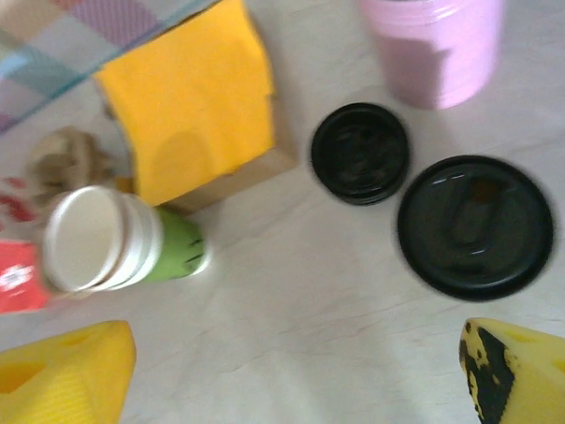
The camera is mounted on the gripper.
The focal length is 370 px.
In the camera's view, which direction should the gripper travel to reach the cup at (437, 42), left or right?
right
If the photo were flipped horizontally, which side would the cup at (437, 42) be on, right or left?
left
